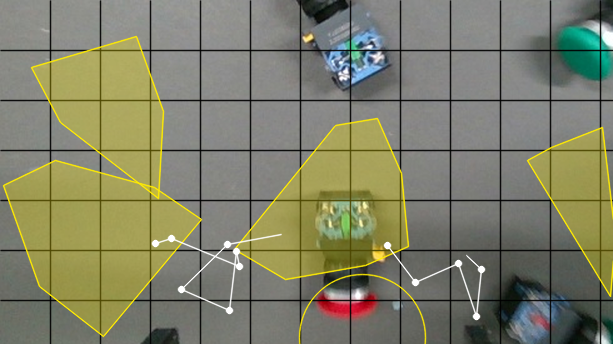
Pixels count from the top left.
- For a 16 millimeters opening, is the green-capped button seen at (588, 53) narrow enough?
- No
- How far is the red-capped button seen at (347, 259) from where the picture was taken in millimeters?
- 301 millimeters
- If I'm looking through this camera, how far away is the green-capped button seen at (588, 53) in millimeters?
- 287 millimeters
